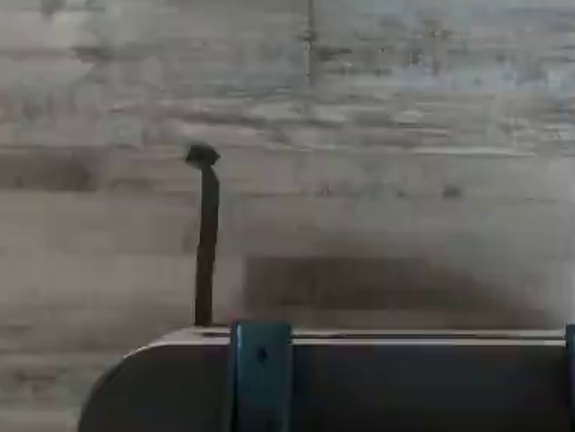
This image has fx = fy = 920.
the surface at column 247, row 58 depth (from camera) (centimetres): 99
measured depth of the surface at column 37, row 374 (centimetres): 102
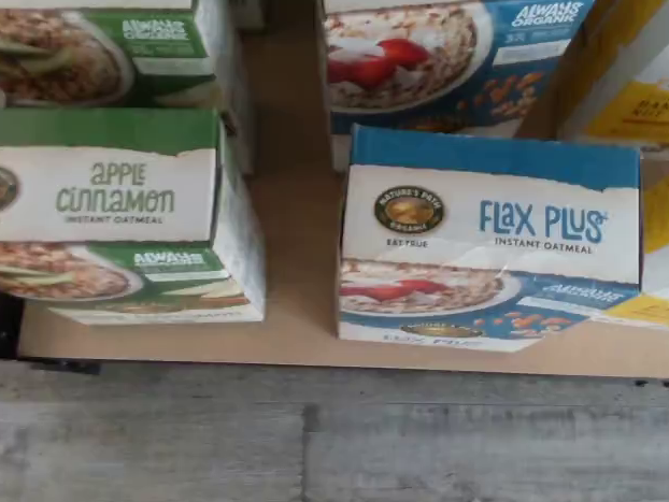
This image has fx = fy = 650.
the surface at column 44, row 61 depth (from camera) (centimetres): 34
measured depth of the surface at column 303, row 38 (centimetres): 51
